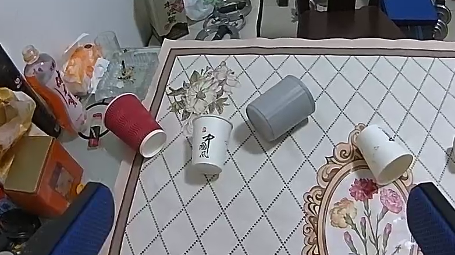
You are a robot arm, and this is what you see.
### If this photo were flipped horizontally, which side would the red paper cup @ 127,117 be on, right or left?
Right.

### To pan the camera from the red paper cup @ 127,117 toward the grey cup @ 283,107, which way should it turn, left or right?
Right.

